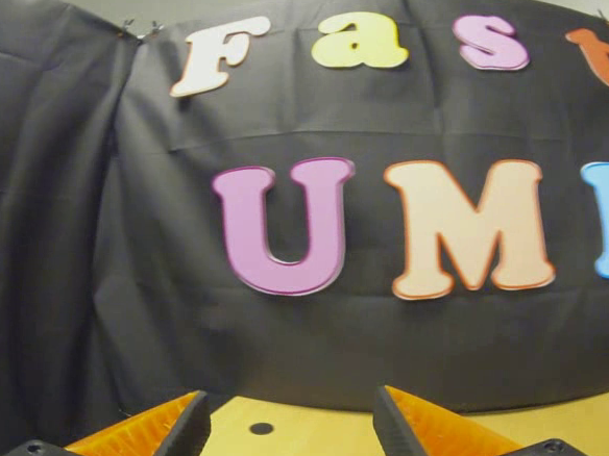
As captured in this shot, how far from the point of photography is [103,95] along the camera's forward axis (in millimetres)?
809

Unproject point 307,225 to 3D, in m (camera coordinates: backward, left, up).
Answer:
(-0.665, -0.005, 0.006)

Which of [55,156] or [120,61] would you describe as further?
[120,61]

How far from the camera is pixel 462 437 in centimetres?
8.3

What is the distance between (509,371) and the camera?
544mm

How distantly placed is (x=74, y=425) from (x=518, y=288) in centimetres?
116.7

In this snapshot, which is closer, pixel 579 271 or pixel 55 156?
pixel 579 271

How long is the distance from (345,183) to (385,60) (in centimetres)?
36.4

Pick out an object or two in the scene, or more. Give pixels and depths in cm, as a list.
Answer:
- wooden table [320, 448]: 50.9 cm

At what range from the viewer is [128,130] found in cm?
82.0

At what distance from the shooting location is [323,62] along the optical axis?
713 mm

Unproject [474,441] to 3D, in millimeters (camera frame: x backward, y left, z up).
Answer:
(-78, -58, -79)

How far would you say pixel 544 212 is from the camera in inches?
21.44

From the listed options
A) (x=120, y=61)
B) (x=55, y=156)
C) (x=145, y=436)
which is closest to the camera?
(x=145, y=436)

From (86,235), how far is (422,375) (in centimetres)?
91.4

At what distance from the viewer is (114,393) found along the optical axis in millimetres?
738

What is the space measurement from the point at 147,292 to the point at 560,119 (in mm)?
1111

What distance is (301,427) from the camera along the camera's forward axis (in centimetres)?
59.4
